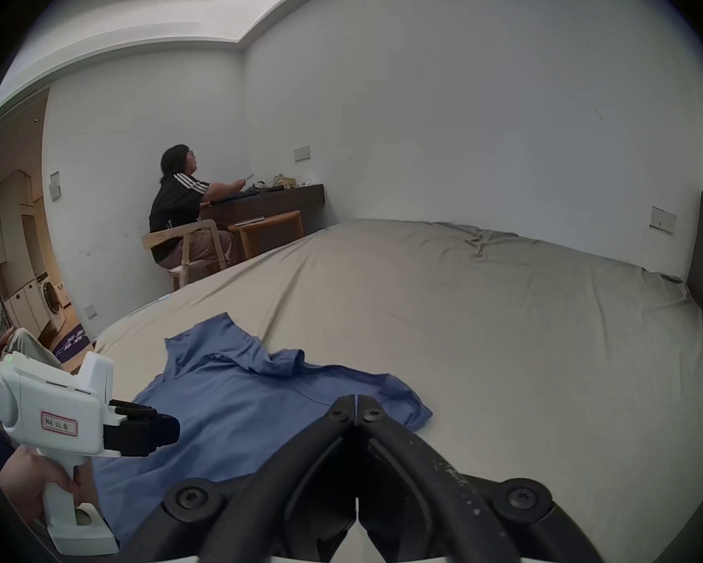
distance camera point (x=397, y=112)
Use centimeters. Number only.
107.1
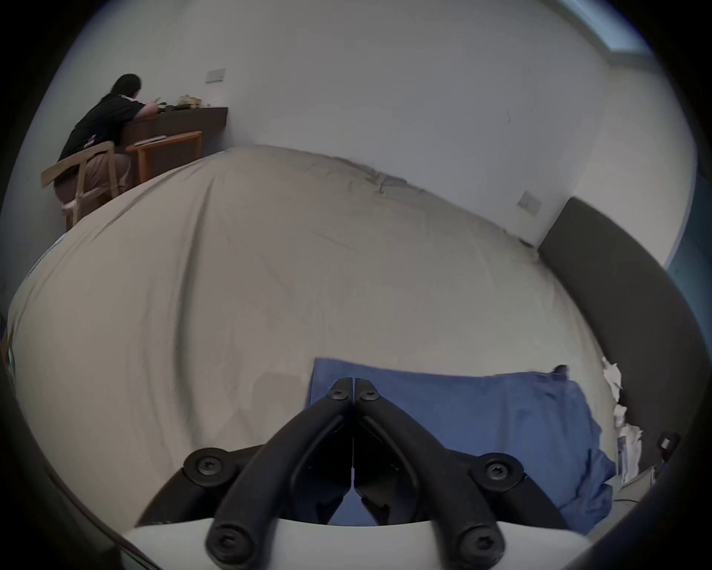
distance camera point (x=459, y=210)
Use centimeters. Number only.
100.4
